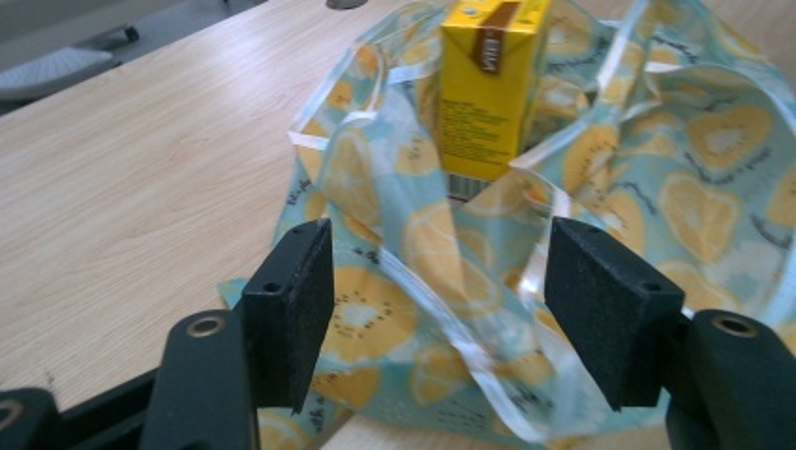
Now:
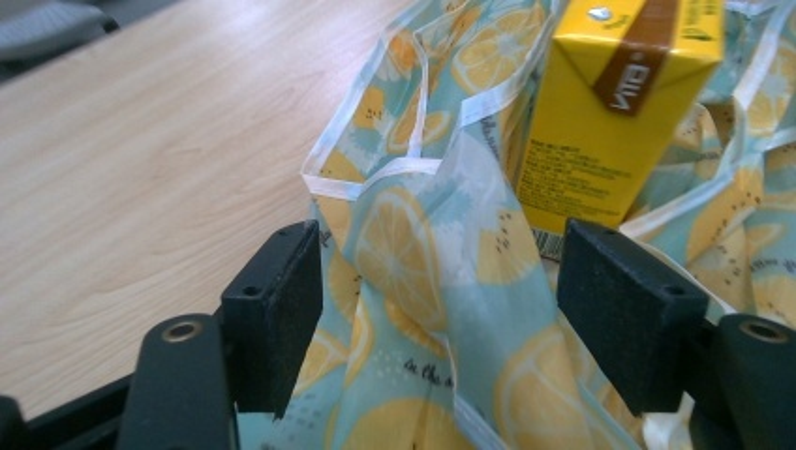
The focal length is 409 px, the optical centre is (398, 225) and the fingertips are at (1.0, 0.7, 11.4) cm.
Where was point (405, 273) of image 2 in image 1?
[353, 183]
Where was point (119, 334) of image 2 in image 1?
[143, 265]
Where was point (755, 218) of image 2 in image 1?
[614, 161]
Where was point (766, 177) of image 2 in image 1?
[624, 135]
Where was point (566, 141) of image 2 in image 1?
[463, 98]
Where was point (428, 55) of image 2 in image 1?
[387, 60]
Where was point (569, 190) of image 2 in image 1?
[474, 137]
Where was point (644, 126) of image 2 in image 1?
[507, 81]
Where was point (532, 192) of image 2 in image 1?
[451, 142]
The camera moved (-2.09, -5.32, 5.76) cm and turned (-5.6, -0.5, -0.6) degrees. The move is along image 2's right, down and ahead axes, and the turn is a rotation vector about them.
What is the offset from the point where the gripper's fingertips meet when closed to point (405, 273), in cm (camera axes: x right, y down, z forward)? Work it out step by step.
In image 1: (353, 183)
Lens distortion: small
With the camera's turn undone = (353, 183) rotated by (5.6, 0.5, 0.6) degrees = (357, 142)
Shift in y = 142 - 273 = -131 px
Pixels from centre = 142 - 225 = -83 px
Depth = (focal length * move down - pixels from centre * move ahead) / shift = (409 * (-5.32) - (-83) * 5.76) / (-131) = (-2175.88 - (-478.08)) / (-131) = -1697.8 / (-131) = 13.0 cm
Right of the camera = (x - centre x) * depth / focal length = (405 - 398) * 13.0 / 409 = 0.2 cm
Down from the camera = (y - centre y) * depth / focal length = (273 - 225) * 13.0 / 409 = 1.5 cm
From the fingertips = (right, down, depth) - fingertips = (0.2, 1.5, 13.0) - (1.0, 0.7, 11.4) = (-0.8, 0.8, 1.6) cm
Between the fingers? maybe
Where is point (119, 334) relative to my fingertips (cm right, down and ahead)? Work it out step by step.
In image 1: (143, 265)
Lens distortion: small
With the camera's turn undone = (143, 265) rotated by (5.6, 0.5, 0.6) degrees = (149, 222)
Shift in y = 222 - 334 = -112 px
Pixels from centre = 222 - 225 = -3 px
Depth = (focal length * move down - pixels from centre * move ahead) / shift = (409 * (-5.32) - (-3) * 5.76) / (-112) = (-2175.88 - (-17.28)) / (-112) = -2158.6 / (-112) = 19.3 cm
Right of the camera = (x - centre x) * depth / focal length = (119 - 398) * 19.3 / 409 = -13.2 cm
Down from the camera = (y - centre y) * depth / focal length = (334 - 225) * 19.3 / 409 = 5.1 cm
From the fingertips = (right, down, depth) - fingertips = (-13.2, 5.1, 19.3) - (1.0, 0.7, 11.4) = (-14.2, 4.4, 7.9) cm
Between the fingers? no
